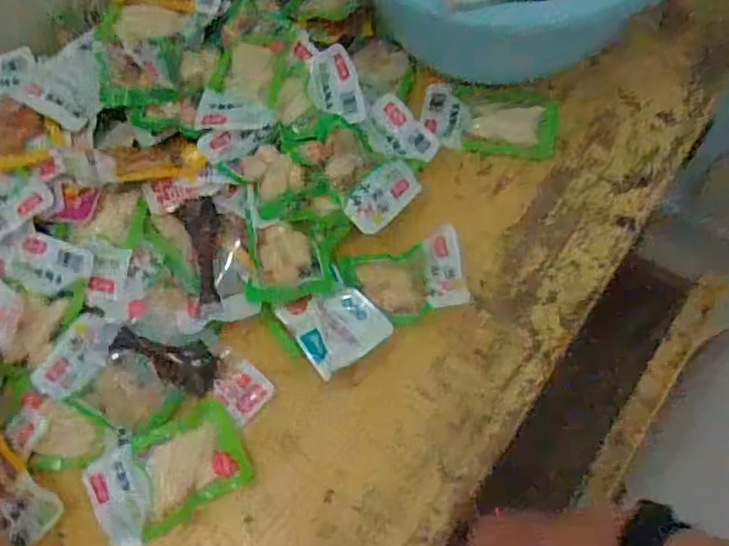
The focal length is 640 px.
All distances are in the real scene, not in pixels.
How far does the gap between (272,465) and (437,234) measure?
257 mm

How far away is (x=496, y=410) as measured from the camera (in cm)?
55.8

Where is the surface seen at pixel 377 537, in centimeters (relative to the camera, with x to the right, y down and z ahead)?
(1.0, 21.5, 51.9)

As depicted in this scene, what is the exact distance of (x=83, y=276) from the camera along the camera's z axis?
572 millimetres

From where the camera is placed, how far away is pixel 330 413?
55.3 centimetres

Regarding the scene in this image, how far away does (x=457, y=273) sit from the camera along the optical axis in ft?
1.885

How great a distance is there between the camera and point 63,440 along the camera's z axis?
1.799 feet

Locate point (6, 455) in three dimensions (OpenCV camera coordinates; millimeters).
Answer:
(-313, 160, 537)

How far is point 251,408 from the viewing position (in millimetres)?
556

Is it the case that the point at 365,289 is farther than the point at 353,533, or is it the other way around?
the point at 365,289

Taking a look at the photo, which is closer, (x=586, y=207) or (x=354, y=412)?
(x=354, y=412)

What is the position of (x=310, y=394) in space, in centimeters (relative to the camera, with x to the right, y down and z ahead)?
(-4.8, 10.7, 55.8)

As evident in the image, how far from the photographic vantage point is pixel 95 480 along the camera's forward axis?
1.762ft

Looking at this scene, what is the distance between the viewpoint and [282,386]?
1.842ft

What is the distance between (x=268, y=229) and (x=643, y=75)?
1.386 ft

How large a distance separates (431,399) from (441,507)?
8.8 cm

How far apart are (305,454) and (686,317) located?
1.220 feet

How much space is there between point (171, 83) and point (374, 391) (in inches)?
14.29

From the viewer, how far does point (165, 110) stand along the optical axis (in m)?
0.625

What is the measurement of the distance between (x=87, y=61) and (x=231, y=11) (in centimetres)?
16.4

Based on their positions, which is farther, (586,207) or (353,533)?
(586,207)
